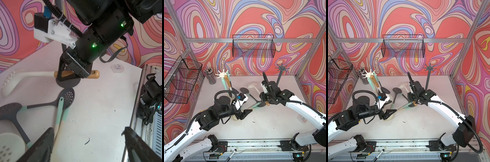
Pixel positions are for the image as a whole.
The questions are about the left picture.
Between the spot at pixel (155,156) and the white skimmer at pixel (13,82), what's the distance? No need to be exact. Looks like 14 in.
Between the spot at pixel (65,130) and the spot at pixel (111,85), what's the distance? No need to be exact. Looks like 12 in.
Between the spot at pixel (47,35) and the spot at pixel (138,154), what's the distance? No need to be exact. Looks like 9 in.
